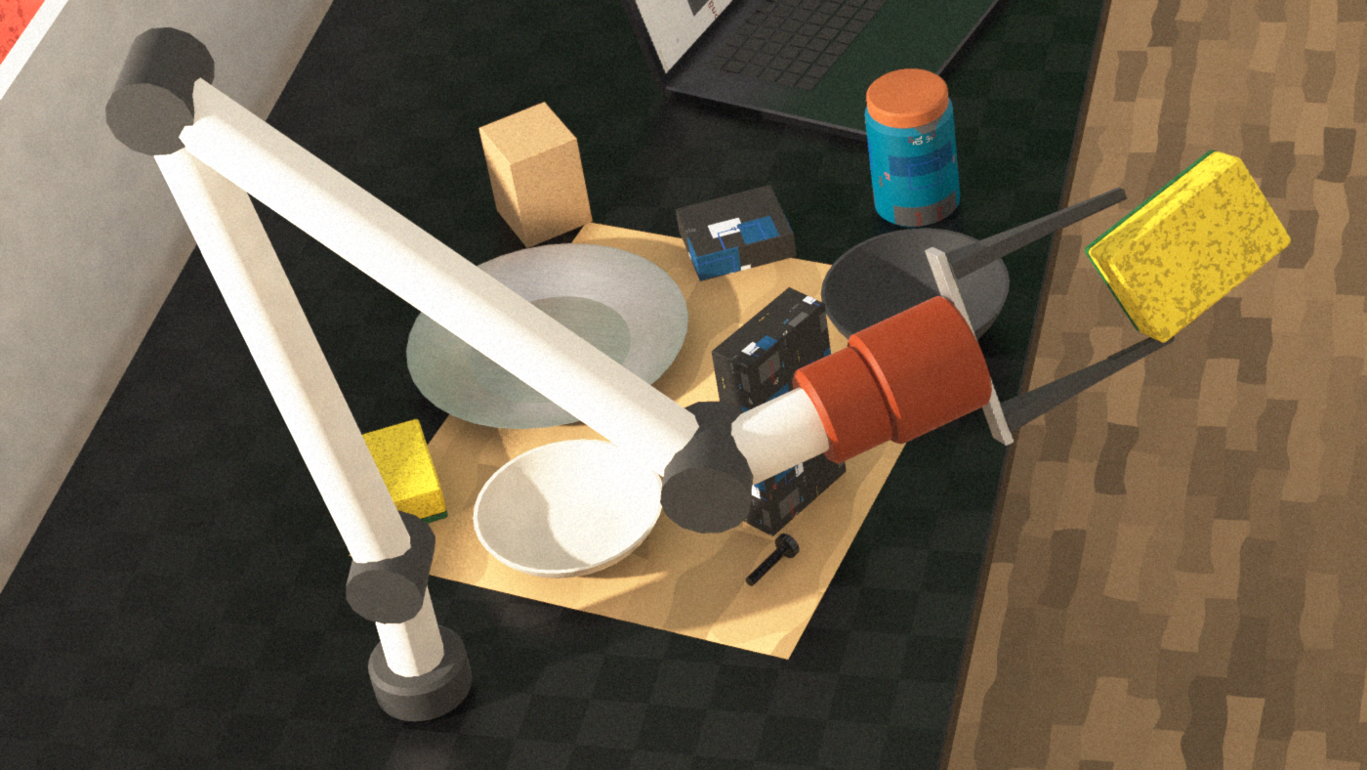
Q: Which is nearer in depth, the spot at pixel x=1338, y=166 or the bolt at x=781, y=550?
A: bolt at x=781, y=550
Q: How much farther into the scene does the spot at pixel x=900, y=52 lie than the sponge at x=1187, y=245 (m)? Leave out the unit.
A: 0.85
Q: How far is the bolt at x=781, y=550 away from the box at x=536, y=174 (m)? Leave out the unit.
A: 0.47
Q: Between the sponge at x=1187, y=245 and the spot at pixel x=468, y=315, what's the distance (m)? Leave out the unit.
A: 0.44
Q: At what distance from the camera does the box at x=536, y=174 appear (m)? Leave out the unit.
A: 2.41
